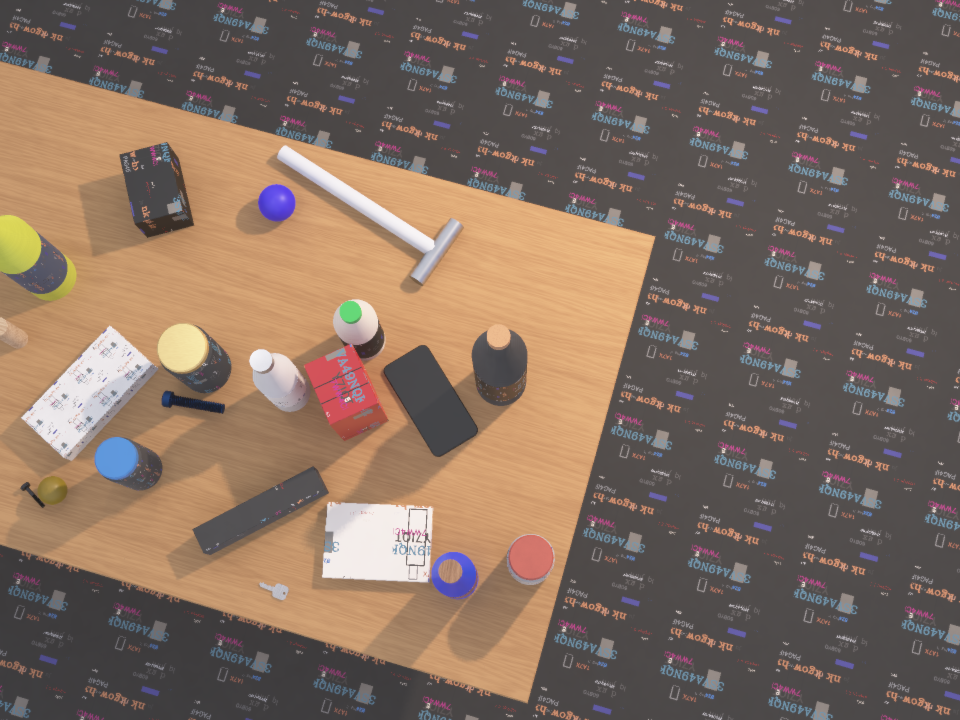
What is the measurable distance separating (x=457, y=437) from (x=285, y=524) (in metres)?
0.283

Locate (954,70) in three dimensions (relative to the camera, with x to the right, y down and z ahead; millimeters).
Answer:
(984, -600, 2655)

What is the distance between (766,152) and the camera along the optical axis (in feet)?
8.623

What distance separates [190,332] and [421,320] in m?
0.351

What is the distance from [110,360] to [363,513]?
1.450 ft

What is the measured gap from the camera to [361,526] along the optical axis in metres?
1.861

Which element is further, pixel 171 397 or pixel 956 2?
pixel 956 2

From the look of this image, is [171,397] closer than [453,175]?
Yes

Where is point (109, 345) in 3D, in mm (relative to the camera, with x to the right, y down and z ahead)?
(-552, -22, 1909)

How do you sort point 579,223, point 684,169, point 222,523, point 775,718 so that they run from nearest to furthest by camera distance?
point 222,523 → point 579,223 → point 775,718 → point 684,169

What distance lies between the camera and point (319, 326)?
6.382 ft

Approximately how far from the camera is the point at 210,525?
184.2 centimetres

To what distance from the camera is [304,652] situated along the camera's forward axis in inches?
96.22

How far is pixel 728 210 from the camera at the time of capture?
260.5 centimetres

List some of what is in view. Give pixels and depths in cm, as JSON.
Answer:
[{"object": "phone", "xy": [430, 400], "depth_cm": 190.9}, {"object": "box", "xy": [346, 392], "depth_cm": 176.7}]

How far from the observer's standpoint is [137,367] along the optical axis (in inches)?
74.84

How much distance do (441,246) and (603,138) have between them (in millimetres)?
822

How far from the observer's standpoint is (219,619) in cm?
246.1
